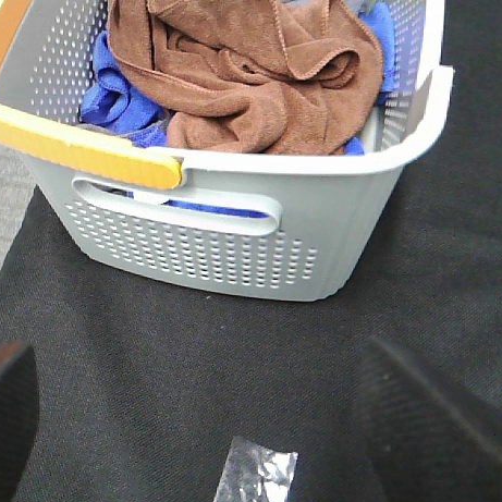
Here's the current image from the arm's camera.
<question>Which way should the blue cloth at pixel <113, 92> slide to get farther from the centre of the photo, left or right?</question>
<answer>Left.</answer>
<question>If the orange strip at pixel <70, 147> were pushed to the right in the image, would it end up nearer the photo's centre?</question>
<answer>Yes.</answer>
